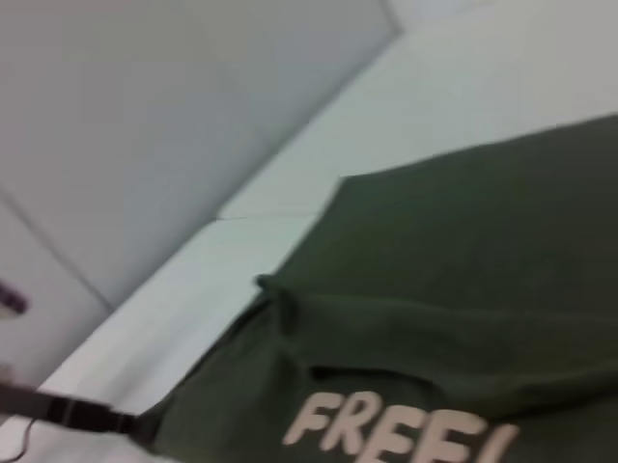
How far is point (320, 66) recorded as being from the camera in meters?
1.15

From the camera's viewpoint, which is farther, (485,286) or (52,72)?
(52,72)

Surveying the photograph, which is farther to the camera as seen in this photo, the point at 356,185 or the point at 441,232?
the point at 356,185

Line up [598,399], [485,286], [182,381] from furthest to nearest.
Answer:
1. [182,381]
2. [485,286]
3. [598,399]

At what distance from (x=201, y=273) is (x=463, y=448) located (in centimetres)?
53.4

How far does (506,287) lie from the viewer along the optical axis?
43.5 centimetres

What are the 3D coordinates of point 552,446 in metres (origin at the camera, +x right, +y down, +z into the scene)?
(0.127, 0.114, 0.316)

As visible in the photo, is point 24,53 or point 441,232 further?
point 24,53

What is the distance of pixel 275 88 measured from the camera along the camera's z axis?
109.0 centimetres

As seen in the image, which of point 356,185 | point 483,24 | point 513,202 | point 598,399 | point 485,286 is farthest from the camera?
point 483,24

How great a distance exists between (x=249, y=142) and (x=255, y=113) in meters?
0.05

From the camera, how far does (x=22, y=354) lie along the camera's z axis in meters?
0.85

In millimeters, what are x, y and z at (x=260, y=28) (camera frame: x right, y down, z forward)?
(-99, -369, 1061)

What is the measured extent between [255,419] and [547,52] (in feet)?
1.88

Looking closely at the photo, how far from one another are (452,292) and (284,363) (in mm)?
163

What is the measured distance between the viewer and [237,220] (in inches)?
35.76

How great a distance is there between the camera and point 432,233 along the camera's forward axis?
1.828 ft

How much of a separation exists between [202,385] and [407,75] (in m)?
0.66

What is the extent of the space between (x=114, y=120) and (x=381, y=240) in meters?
0.53

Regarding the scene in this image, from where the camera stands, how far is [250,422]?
487mm

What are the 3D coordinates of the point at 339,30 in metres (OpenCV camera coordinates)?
(0.048, -0.401, 1.163)

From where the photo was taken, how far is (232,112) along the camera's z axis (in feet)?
3.41

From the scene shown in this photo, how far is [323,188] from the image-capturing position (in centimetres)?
81.3
